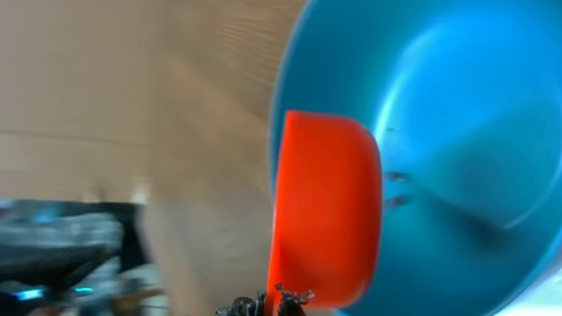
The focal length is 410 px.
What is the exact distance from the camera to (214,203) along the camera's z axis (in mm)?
580

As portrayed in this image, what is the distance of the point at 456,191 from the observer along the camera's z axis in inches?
8.10

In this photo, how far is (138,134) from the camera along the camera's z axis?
0.95 m

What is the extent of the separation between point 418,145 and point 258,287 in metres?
0.29

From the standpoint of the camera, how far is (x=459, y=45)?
0.669 ft

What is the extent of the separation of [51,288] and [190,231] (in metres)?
0.39

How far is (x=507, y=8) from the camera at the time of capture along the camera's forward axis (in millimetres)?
177

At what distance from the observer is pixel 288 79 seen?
23.5 centimetres

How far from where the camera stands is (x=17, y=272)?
0.853 feet

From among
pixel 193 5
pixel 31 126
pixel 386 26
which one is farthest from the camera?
pixel 31 126

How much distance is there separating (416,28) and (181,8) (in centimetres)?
67.5

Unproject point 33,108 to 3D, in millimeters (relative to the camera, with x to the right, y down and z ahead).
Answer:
(-507, -101, 840)

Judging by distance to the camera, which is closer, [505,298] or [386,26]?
[505,298]

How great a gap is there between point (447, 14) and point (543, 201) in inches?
3.86

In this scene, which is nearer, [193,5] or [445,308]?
[445,308]

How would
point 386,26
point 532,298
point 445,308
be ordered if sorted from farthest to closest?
point 386,26 > point 532,298 > point 445,308

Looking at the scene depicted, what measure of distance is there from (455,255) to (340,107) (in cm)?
10.3

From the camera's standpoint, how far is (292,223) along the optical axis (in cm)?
11.1

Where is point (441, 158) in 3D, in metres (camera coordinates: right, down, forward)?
(0.083, 0.000, 0.215)

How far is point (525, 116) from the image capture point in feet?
0.58

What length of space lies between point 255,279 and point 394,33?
1.070 feet

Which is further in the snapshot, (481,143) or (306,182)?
(481,143)

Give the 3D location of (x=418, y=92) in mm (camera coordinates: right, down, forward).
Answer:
(75, -36, 227)
